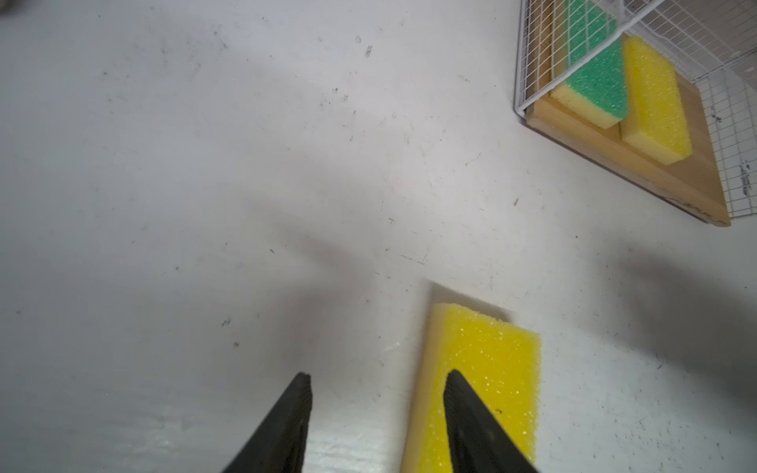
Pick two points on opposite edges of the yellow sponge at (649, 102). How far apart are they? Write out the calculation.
Actual span ~ 12.7 cm
Opposite edges: (637, 37), (660, 162)
Apparent span = sqrt((660 - 637)**2 + (162 - 37)**2) = 127 px
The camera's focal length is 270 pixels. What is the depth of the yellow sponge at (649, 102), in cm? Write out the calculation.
Depth = focal length * actual span / apparent span = 270 * 12.7 / 127 = 27.0 cm
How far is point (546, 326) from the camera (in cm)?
19.9
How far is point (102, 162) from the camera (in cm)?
13.0
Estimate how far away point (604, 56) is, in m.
0.25
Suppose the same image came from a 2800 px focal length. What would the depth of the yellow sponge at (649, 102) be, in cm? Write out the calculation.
Depth = focal length * actual span / apparent span = 2800 * 12.7 / 127 = 280.0 cm
